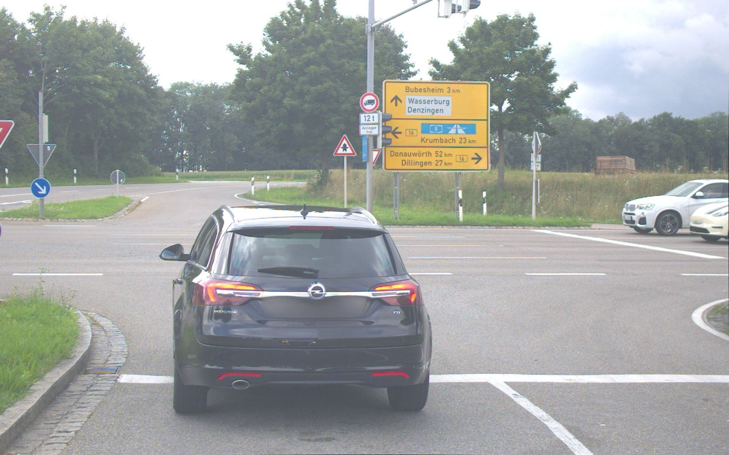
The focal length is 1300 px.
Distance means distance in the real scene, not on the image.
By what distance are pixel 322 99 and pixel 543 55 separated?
15330mm

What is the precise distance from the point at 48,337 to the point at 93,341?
62cm

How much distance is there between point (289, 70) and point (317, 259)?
6119cm

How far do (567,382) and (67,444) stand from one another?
15.6 feet

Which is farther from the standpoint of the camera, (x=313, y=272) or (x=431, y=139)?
(x=431, y=139)

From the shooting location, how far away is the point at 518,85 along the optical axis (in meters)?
57.9

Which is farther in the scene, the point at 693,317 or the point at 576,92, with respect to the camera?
the point at 576,92

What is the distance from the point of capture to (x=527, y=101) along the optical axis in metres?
56.3

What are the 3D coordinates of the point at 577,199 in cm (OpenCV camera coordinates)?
(909, -97, 5496)

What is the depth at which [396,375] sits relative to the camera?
8.34 meters

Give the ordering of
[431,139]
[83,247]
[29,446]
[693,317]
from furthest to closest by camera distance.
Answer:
[431,139] → [83,247] → [693,317] → [29,446]

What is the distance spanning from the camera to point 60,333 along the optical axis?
12166 millimetres

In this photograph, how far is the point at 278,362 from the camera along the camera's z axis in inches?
326

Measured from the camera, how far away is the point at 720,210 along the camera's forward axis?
1331 inches

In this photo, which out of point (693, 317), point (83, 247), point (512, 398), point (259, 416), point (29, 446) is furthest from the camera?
point (83, 247)

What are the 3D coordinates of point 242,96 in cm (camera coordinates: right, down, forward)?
(-651, -684, 7070)

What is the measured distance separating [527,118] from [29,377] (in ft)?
158

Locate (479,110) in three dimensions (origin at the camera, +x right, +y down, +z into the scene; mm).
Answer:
(3684, -3478, 40677)

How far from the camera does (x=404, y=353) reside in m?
8.47

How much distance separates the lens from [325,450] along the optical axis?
795cm

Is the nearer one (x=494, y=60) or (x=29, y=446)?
(x=29, y=446)

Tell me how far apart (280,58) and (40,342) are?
58.6 m

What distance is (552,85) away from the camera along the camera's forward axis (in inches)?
2226
